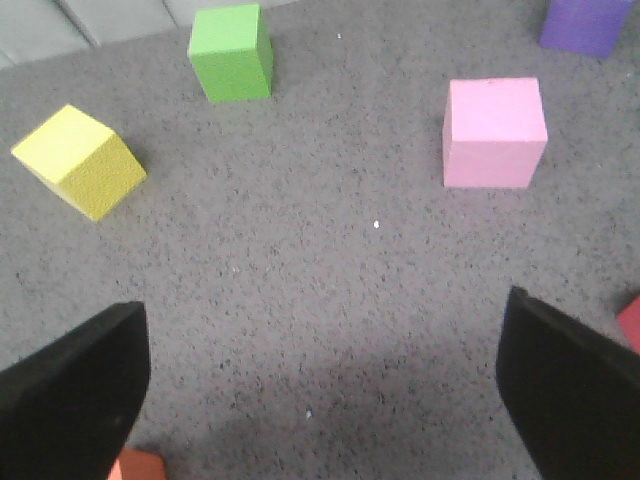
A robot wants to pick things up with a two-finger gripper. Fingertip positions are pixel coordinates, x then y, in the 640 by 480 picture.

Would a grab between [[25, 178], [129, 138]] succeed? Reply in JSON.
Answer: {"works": true}

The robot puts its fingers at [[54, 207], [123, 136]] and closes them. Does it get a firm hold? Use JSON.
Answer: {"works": true}

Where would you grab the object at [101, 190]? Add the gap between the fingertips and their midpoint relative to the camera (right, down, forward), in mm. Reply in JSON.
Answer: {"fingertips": [[43, 201], [118, 132]], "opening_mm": 82, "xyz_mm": [-198, -43, 411]}

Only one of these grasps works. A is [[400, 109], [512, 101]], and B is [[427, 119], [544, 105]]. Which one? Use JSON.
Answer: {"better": "B", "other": "finger_hits_object"}

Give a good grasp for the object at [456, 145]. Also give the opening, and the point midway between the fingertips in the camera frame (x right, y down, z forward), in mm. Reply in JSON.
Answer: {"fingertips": [[429, 125], [551, 147]], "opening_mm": 89, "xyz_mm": [126, -62, 373]}

